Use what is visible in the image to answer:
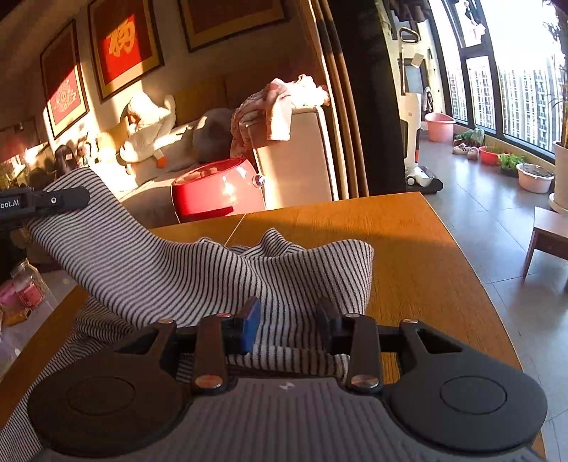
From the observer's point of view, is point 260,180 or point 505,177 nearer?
point 260,180

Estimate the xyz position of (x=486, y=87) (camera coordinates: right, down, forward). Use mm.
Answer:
(2197, -1675, 1904)

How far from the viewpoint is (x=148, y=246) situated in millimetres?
163

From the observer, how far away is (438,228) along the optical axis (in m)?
0.263

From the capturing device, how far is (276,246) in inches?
9.87

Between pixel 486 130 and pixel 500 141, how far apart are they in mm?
428

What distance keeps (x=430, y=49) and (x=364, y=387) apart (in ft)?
14.231

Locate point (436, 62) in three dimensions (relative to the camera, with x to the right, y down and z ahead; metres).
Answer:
(2.174, -2.577, 2.738)

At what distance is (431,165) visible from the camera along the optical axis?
2064 mm

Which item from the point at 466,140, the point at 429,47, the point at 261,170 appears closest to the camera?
the point at 261,170

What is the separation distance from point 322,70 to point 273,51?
29.12 inches

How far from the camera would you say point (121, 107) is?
1637 millimetres

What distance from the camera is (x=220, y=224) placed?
40.7 cm

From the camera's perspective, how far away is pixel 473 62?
1940mm

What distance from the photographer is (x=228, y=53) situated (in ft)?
4.471

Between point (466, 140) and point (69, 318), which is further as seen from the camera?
point (466, 140)

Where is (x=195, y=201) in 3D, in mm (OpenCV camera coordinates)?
(-229, -97, 638)

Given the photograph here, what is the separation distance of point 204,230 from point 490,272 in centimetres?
109.8

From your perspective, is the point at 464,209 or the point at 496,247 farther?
the point at 464,209

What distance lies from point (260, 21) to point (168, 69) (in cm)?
72.2

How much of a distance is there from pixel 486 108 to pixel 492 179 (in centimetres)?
129.1

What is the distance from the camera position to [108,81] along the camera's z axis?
4.968 ft

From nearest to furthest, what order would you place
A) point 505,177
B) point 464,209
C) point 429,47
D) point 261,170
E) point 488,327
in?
point 488,327 → point 261,170 → point 464,209 → point 505,177 → point 429,47
